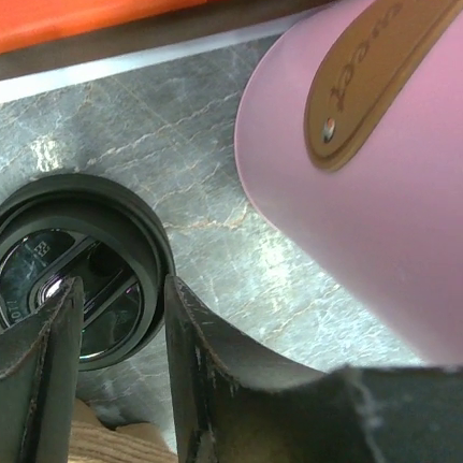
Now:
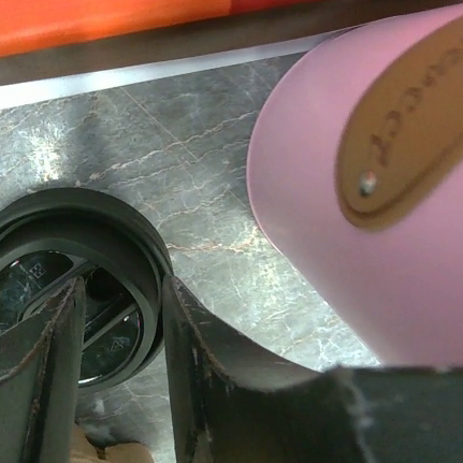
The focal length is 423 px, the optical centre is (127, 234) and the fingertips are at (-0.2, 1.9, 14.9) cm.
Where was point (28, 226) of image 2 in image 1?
[31, 208]
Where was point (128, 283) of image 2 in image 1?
[128, 256]
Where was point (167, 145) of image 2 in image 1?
[158, 128]
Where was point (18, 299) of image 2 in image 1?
[25, 277]
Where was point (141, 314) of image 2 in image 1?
[141, 286]
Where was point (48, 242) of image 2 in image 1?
[51, 220]
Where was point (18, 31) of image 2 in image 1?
[15, 28]
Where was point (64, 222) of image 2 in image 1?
[65, 202]
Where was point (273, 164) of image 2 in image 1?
[256, 136]
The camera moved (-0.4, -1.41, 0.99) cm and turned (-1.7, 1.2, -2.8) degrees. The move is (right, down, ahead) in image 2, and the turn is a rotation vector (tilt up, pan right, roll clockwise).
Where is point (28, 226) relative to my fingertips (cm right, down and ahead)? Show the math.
Match in image 1: (31, 208)
Lens distortion: small
Without the rotation = (31, 208) rotated by (1.7, -1.2, 2.8) degrees = (23, 190)
Disparity in y = 190 - 226 = -36 px
Pixels from centre = 190 - 234 = -44 px
Depth = (focal length * move down - pixels from centre * move ahead) / disparity = (423 * (-1.41) - (-44) * 0.99) / (-36) = (-596.43 - (-43.56)) / (-36) = -552.87 / (-36) = 15.4 cm
Right of the camera = (x - centre x) * depth / focal length = (28 - 127) * 15.4 / 423 = -3.6 cm
Down from the camera = (y - centre y) * depth / focal length = (226 - 234) * 15.4 / 423 = -0.3 cm
Offset = (right, down, depth) - fingertips = (-3.6, -0.3, 15.4) - (-0.2, 1.9, 14.9) = (-3.4, -2.2, 0.5) cm
Between the fingers? no
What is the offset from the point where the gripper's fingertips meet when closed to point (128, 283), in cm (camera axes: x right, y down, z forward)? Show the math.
Match in image 1: (128, 256)
Lens distortion: small
Without the rotation = (128, 256) rotated by (1.7, -1.2, 2.8) degrees = (118, 243)
Disparity in y = 243 - 283 = -40 px
Pixels from centre = 243 - 234 = 9 px
Depth = (focal length * move down - pixels from centre * move ahead) / disparity = (423 * (-1.41) - 9 * 0.99) / (-40) = (-596.43 - 8.91) / (-40) = -605.34 / (-40) = 15.1 cm
Right of the camera = (x - centre x) * depth / focal length = (128 - 127) * 15.1 / 423 = 0.0 cm
Down from the camera = (y - centre y) * depth / focal length = (283 - 234) * 15.1 / 423 = 1.7 cm
Offset = (right, down, depth) - fingertips = (0.0, 1.7, 15.1) - (-0.2, 1.9, 14.9) = (0.2, -0.2, 0.2) cm
Between the fingers? yes
